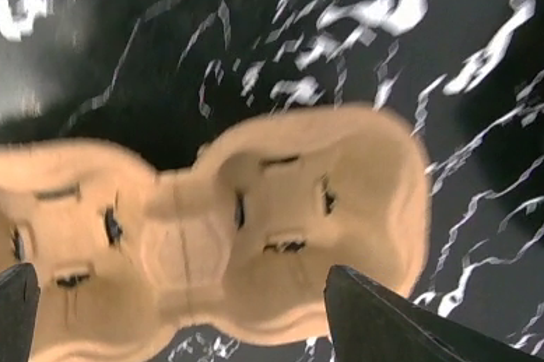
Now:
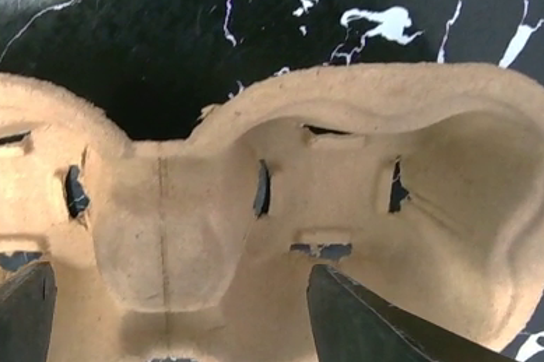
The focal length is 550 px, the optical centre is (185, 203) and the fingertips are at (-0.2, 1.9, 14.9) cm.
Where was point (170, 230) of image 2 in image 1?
[186, 228]
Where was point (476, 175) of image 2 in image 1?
[369, 177]
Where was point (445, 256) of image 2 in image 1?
[365, 235]
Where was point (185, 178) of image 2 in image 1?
[191, 194]
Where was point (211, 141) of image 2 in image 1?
[206, 168]
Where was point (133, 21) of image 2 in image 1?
[143, 105]
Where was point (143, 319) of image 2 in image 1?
[172, 300]
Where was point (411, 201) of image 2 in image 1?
[337, 204]
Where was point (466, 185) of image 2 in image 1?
[365, 185]
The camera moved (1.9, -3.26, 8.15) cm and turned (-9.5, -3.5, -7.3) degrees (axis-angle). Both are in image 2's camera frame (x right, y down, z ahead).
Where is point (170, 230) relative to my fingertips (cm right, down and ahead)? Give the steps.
In image 1: (186, 228)
Lens distortion: small
Without the rotation = (186, 228) rotated by (9.5, 3.5, 7.3) degrees = (222, 139)
Parallax in y = 139 - 230 = -91 px
Pixels from centre = 139 - 203 = -64 px
Depth = (focal length · move down - pixels from centre · move ahead) / parallax = (550 · (-3.26) - (-64) · 8.15) / (-91) = (-1793 - (-521.6)) / (-91) = -1271.4 / (-91) = 14.0 cm
Right of the camera = (x - centre x) · depth / focal length = (170 - 185) · 14.0 / 550 = -0.4 cm
Down from the camera = (y - centre y) · depth / focal length = (230 - 203) · 14.0 / 550 = 0.7 cm
From the fingertips = (right, down, depth) - fingertips = (-0.4, 0.7, 14.0) - (-0.2, 1.9, 14.9) = (-0.2, -1.2, -0.9) cm
Would closing now pinch that exact spot? maybe
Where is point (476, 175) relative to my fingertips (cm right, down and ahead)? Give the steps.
In image 1: (369, 177)
Lens distortion: small
Without the rotation = (369, 177) rotated by (9.5, 3.5, 7.3) degrees = (419, 110)
Parallax in y = 110 - 175 = -65 px
Pixels from centre = 110 - 203 = -93 px
Depth = (focal length · move down - pixels from centre · move ahead) / parallax = (550 · (-3.26) - (-93) · 8.15) / (-65) = (-1793 - (-757.95)) / (-65) = -1035.05 / (-65) = 15.9 cm
Right of the camera = (x - centre x) · depth / focal length = (476 - 185) · 15.9 / 550 = 8.4 cm
Down from the camera = (y - centre y) · depth / focal length = (175 - 203) · 15.9 / 550 = -0.8 cm
From the fingertips = (right, down, depth) - fingertips = (8.4, -0.8, 15.9) - (-0.2, 1.9, 14.9) = (8.6, -2.7, 1.0) cm
Would closing now pinch that exact spot? no
